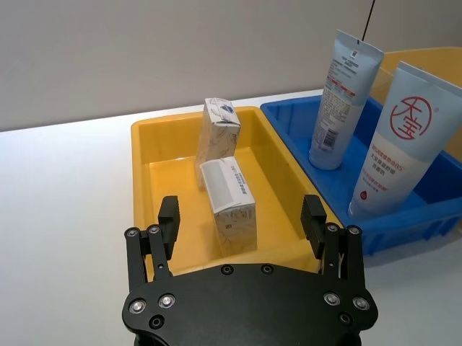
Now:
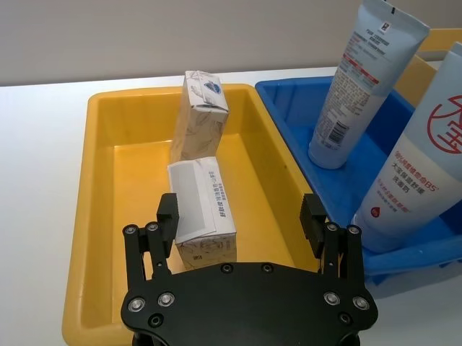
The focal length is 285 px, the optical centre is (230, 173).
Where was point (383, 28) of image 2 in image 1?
[353, 55]
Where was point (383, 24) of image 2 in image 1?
[353, 51]
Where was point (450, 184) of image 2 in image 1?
[411, 163]
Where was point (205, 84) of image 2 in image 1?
[221, 107]
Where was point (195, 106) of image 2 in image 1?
[215, 122]
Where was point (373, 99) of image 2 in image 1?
[353, 108]
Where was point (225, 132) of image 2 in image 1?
[238, 145]
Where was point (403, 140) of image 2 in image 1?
[376, 135]
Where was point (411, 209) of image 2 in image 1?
[389, 187]
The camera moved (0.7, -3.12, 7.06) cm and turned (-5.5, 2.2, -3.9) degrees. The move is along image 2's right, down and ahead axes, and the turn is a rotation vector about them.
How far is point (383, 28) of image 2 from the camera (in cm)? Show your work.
Match in image 1: (353, 55)
Lens distortion: small
With the camera's turn undone = (353, 55) rotated by (5.5, -2.2, 3.9) degrees = (354, 33)
Parallax in x = 354 - 383 = -29 px
Pixels from centre = 354 - 230 = 124 px
Depth = (focal length · move right - pixels from centre · move ahead) / parallax = (285 · 0.7 - 124 · 7.06) / (-29) = (199.5 - 875.44) / (-29) = -675.94 / (-29) = 23.3 cm
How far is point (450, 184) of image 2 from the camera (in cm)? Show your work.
Match in image 1: (411, 163)
Lens distortion: small
With the camera's turn undone = (411, 163) rotated by (5.5, -2.2, 3.9) degrees = (398, 148)
Parallax in x = 398 - 450 = -52 px
Pixels from centre = 398 - 230 = 168 px
Depth = (focal length · move right - pixels from centre · move ahead) / parallax = (285 · 0.7 - 168 · 7.06) / (-52) = (199.5 - 1186.08) / (-52) = -986.58 / (-52) = 19.0 cm
